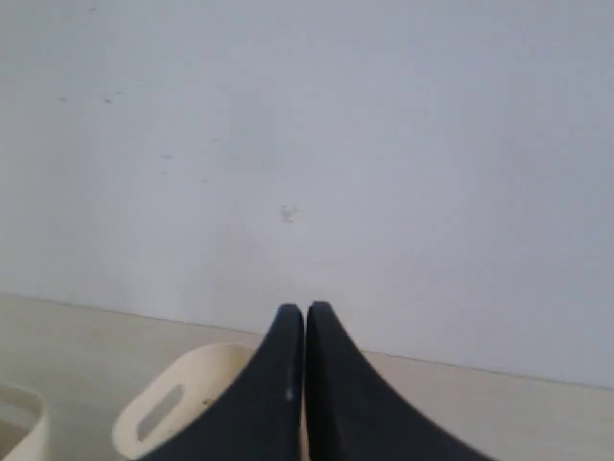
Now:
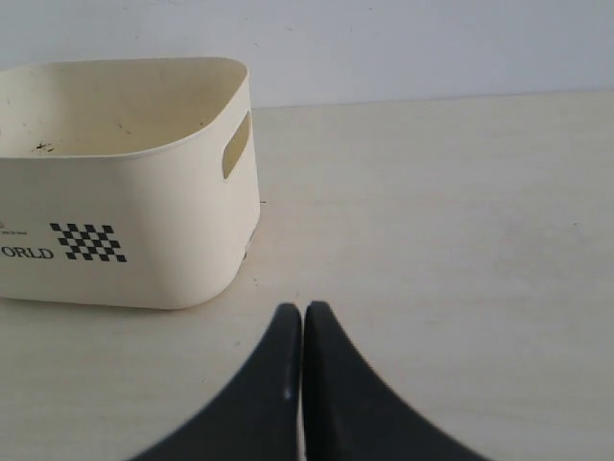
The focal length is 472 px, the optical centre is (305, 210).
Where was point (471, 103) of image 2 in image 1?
[592, 404]
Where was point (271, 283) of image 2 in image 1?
out of view
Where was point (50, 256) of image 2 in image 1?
out of view
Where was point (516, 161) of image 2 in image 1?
out of view
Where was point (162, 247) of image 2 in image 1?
out of view
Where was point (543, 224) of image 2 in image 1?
out of view
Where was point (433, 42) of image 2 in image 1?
[556, 343]
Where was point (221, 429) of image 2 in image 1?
on the gripper
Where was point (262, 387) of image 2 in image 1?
on the gripper
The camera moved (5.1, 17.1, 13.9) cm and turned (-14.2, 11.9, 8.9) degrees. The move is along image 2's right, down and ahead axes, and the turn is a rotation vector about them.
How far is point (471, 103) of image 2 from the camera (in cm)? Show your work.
Match in image 1: (592, 404)
Lens distortion: small
Corrected for the turn = (592, 404) rotated by (14.2, -11.9, -8.9) degrees = (474, 234)
Parallax in y = 234 − 103 = 131 px
Pixels from centre = 234 − 210 = 24 px
Depth = (focal length × move down − pixels from centre × move ahead) ÷ parallax = (472 × 17.1 − 24 × 13.9) ÷ 131 = (8071.2 − 333.6) ÷ 131 = 7737.6 ÷ 131 = 59.1 cm
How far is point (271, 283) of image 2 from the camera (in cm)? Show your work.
Match in image 1: out of view, so can't triangulate
Depth by eye ≈ 37.0 cm
